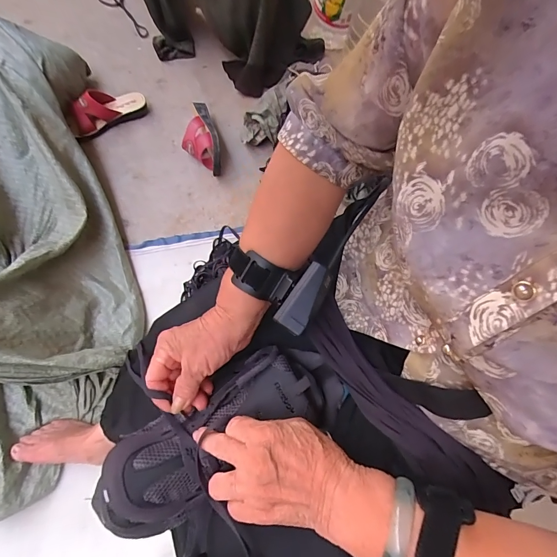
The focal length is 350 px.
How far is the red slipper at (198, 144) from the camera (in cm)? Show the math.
Opposite edges: (203, 102), (206, 168)
True size parallel to the image plane ≈ 17.8 cm
Size in the image = √((206 - 203)² + (168 - 102)²) = 66 px
Depth = focal length · true size / size in the image = 350 · 17.8 / 66 = 94.4 cm
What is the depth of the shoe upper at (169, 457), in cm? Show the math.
Opposite edges: (100, 521), (298, 365)
True size parallel to the image plane ≈ 25.5 cm
Size in the image = √((298 - 100)² + (521 - 365)²) = 252 px
Depth = focal length · true size / size in the image = 350 · 25.5 / 252 = 35.4 cm
